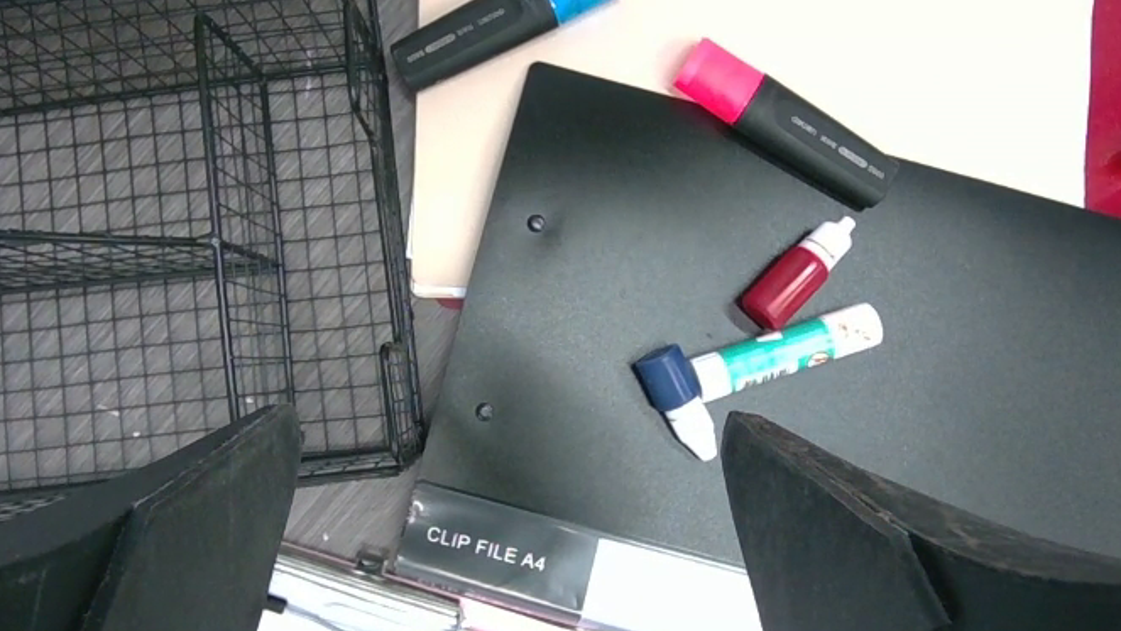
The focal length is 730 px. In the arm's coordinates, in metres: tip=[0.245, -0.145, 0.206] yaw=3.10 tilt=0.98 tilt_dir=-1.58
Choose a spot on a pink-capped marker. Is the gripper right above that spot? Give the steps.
Pink-capped marker: at (785, 114)
Going straight down, the gripper lands at: (527, 418)
Gap right in the image ~ 0.113 m
Gap up in the image ~ 0.133 m
Image right, in the arm's axes = (cos(yaw), sin(yaw)) = (cos(3.10), sin(3.10)) = (-0.999, 0.042)
Image up, in the arm's axes = (-sin(yaw), cos(yaw)) = (-0.042, -0.999)
Move = gap right * image right + gap up * image up = 0.113 * (-0.999, 0.042) + 0.133 * (-0.042, -0.999) = (-0.118, -0.128) m
New position = tip + move = (0.245, -0.145) + (-0.118, -0.128) = (0.127, -0.273) m
Distance to move = sqrt((-0.118)**2 + (-0.128)**2) = 0.174 m
Lined up (within 0.02 m)? 0.174 >= 0.02, so no
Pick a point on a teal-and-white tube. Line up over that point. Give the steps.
Teal-and-white tube: at (760, 362)
Going straight down, the gripper lands at: (527, 418)
Gap right in the image ~ 0.098 m
Gap up in the image ~ 0.023 m
Image right, in the arm's axes = (cos(yaw), sin(yaw)) = (cos(3.10), sin(3.10)) = (-0.999, 0.042)
Image up, in the arm's axes = (-sin(yaw), cos(yaw)) = (-0.042, -0.999)
Move = gap right * image right + gap up * image up = 0.098 * (-0.999, 0.042) + 0.023 * (-0.042, -0.999) = (-0.099, -0.019) m
New position = tip + move = (0.245, -0.145) + (-0.099, -0.019) = (0.146, -0.164) m
Distance to move = sqrt((-0.099)**2 + (-0.019)**2) = 0.101 m
Lined up before the move (within 0.02 m)? 0.101 >= 0.02, so no
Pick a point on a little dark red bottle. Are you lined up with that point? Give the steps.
Little dark red bottle: at (793, 279)
Going straight down, the gripper lands at: (527, 418)
Gap right in the image ~ 0.114 m
Gap up in the image ~ 0.059 m
Image right, in the arm's axes = (cos(yaw), sin(yaw)) = (cos(3.10), sin(3.10)) = (-0.999, 0.042)
Image up, in the arm's axes = (-sin(yaw), cos(yaw)) = (-0.042, -0.999)
Move = gap right * image right + gap up * image up = 0.114 * (-0.999, 0.042) + 0.059 * (-0.042, -0.999) = (-0.116, -0.054) m
New position = tip + move = (0.245, -0.145) + (-0.116, -0.054) = (0.129, -0.199) m
Distance to move = sqrt((-0.116)**2 + (-0.054)**2) = 0.128 m
Lined up (within 0.02 m)? 0.128 >= 0.02, so no
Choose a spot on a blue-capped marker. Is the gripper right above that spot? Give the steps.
Blue-capped marker: at (506, 12)
Going straight down, the gripper lands at: (527, 418)
Gap right in the image ~ -0.009 m
Gap up in the image ~ 0.176 m
Image right, in the arm's axes = (cos(yaw), sin(yaw)) = (cos(3.10), sin(3.10)) = (-0.999, 0.042)
Image up, in the arm's axes = (-sin(yaw), cos(yaw)) = (-0.042, -0.999)
Move = gap right * image right + gap up * image up = -0.009 * (-0.999, 0.042) + 0.176 * (-0.042, -0.999) = (0.002, -0.176) m
New position = tip + move = (0.245, -0.145) + (0.002, -0.176) = (0.247, -0.321) m
Distance to move = sqrt(0.002**2 + (-0.176)**2) = 0.176 m
Lined up (within 0.02 m)? 0.176 >= 0.02, so no
